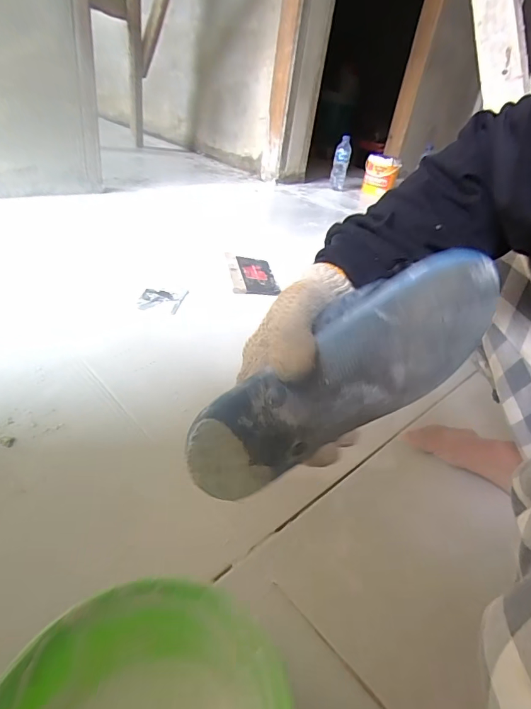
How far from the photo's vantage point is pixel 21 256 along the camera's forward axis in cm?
127.3

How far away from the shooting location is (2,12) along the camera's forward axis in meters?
1.010

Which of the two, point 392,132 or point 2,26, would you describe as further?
point 392,132

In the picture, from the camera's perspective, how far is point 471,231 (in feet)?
1.030

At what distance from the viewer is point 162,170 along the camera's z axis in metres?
1.755

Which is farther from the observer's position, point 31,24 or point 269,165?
point 269,165

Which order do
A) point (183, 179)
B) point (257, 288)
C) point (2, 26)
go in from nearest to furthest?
point (257, 288), point (2, 26), point (183, 179)

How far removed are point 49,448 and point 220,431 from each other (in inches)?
12.88

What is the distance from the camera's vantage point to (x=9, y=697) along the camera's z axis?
0.230 metres

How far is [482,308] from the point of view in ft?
0.967

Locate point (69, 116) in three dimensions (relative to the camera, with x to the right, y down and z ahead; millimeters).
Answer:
(-585, -712, 1236)

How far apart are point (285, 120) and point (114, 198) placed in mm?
767

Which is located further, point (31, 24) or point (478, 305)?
point (31, 24)

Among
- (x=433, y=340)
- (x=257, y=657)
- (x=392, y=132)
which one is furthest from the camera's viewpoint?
(x=392, y=132)

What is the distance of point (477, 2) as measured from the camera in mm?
673

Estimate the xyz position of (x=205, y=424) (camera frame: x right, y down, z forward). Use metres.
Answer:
(-0.035, 0.041, 0.245)

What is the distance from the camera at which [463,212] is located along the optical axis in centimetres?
30.4

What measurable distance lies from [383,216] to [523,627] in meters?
0.272

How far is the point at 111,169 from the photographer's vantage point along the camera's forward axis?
63.75 inches

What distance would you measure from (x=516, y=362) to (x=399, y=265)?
191mm

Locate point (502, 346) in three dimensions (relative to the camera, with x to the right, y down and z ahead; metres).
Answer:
(0.240, -0.008, 0.417)

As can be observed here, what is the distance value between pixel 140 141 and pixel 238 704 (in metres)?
2.835

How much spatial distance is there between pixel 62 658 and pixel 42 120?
1.367 metres
